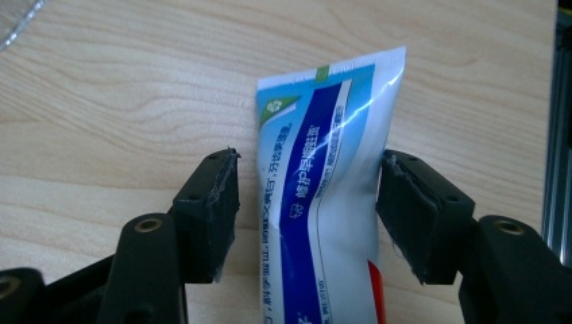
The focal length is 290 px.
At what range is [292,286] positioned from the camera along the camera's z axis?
0.084 meters

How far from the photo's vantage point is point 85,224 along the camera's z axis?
4.27 inches

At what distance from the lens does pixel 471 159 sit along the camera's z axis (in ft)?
0.427

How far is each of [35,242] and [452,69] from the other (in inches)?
7.47

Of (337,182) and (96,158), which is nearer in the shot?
(337,182)

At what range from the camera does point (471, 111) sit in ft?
0.447

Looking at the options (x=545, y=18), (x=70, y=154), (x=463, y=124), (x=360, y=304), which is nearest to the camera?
(x=360, y=304)

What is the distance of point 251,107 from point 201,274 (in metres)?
0.074

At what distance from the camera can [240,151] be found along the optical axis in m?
0.121

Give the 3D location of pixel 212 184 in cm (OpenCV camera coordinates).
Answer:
(-1.9, 0.6, 7.6)

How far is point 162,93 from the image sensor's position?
123 millimetres

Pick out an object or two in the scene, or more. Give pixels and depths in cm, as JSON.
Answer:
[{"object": "toothpaste tube", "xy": [324, 203], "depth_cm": 9.0}]

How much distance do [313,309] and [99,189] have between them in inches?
3.55

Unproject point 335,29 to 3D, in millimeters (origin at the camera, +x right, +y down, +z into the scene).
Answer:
(24, -63, 140)

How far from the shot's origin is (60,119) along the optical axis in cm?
11.7

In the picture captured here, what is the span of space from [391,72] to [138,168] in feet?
0.326

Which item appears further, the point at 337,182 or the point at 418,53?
the point at 418,53

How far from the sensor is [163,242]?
60mm
